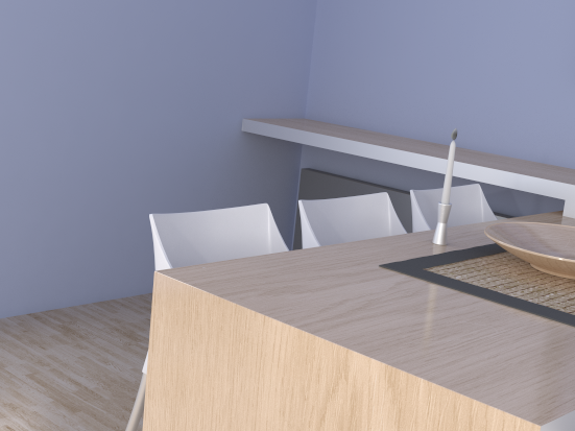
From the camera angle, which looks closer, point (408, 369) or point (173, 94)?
point (408, 369)

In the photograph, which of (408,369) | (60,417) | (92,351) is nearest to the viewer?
(408,369)

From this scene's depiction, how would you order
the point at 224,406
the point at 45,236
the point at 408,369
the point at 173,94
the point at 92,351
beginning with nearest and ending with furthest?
the point at 408,369 → the point at 224,406 → the point at 92,351 → the point at 45,236 → the point at 173,94

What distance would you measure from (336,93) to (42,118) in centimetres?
162

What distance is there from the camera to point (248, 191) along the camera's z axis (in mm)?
4764

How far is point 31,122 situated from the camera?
149 inches

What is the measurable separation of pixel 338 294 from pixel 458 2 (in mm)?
2508

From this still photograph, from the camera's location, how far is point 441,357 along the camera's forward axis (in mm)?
1771

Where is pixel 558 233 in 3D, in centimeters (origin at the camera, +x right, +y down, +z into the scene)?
(81, 5, 278)

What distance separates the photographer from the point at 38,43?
12.2 ft

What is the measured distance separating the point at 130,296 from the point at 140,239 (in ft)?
0.90

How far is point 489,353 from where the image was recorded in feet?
5.99

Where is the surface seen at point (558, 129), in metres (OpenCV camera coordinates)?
(1.16, -0.36, 3.96)

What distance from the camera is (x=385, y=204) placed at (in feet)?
10.3

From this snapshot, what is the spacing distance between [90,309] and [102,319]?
151mm

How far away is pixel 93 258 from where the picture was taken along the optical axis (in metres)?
4.14

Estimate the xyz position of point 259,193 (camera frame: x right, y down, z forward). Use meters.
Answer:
(-0.15, -0.11, 4.82)

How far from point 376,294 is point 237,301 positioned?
35 cm

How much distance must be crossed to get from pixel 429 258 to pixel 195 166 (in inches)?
83.3

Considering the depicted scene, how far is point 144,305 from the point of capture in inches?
167

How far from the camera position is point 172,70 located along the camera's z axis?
424 centimetres

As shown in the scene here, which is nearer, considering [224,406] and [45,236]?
[224,406]

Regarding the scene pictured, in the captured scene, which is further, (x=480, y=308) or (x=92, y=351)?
(x=92, y=351)
